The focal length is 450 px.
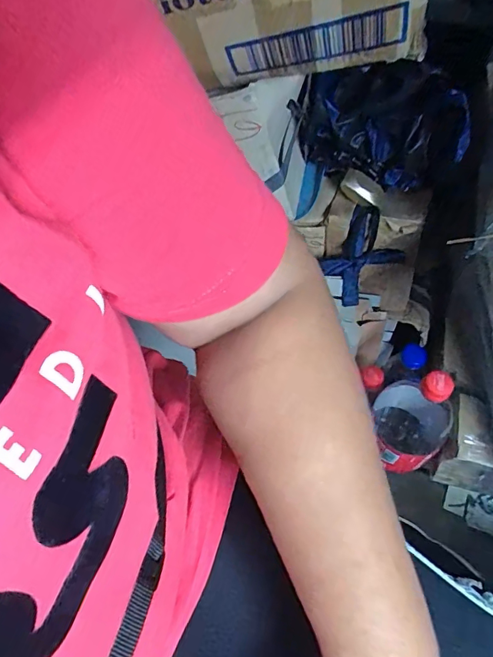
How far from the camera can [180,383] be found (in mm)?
341

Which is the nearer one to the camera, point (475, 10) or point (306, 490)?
point (306, 490)

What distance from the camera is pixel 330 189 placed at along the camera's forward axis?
0.553 meters

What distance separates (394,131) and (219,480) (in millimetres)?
417

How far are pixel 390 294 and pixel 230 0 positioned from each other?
1.238 feet

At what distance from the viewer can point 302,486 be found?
207mm

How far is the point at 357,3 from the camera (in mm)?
408

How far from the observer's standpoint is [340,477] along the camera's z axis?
0.670 feet

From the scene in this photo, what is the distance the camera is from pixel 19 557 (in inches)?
4.72

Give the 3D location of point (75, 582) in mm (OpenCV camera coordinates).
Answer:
(-54, 81, 143)

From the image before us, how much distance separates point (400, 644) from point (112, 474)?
0.140 metres

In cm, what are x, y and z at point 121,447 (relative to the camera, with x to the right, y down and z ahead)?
(-4.4, 4.2, 16.1)

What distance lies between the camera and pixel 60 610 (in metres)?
0.139

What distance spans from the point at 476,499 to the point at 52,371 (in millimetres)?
736

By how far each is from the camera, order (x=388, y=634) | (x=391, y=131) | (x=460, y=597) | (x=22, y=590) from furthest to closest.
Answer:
(x=391, y=131), (x=460, y=597), (x=388, y=634), (x=22, y=590)

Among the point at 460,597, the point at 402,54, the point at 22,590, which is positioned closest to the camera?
the point at 22,590

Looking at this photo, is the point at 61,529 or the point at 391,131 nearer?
the point at 61,529

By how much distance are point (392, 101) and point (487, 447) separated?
40.2cm

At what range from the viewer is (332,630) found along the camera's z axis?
19.7 cm

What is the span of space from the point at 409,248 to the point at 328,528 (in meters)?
0.400

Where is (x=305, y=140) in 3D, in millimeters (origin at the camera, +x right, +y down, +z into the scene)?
(77, -245, 587)

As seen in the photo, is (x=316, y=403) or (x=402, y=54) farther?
(x=402, y=54)

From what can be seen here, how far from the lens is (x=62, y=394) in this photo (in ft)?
0.415
